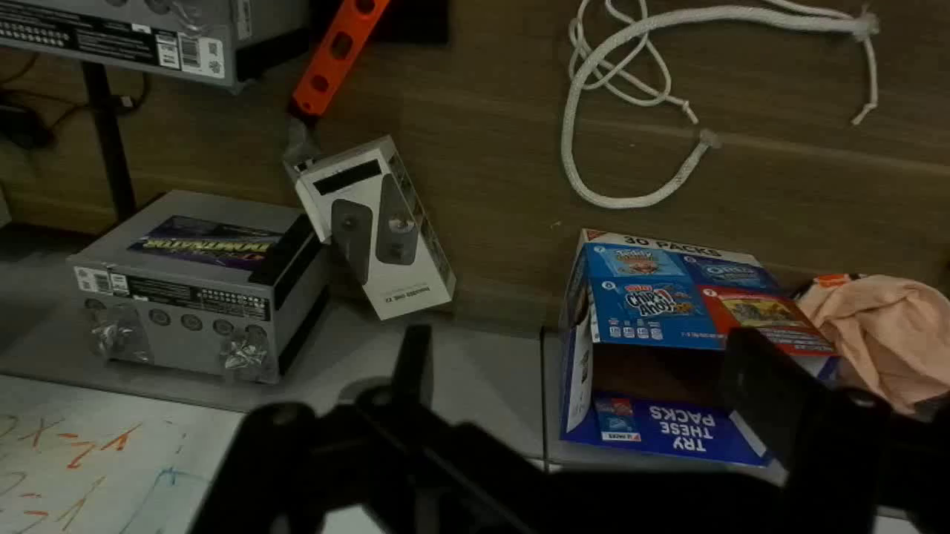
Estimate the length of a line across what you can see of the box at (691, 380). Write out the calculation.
True size ≈ 27.3 cm
Endpoints: (680, 455), (711, 248)
Size in pixels = √((711 − 680)² + (455 − 248)²) = 209 px
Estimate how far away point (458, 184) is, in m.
0.730
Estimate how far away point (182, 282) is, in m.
0.588
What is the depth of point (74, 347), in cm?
69.8
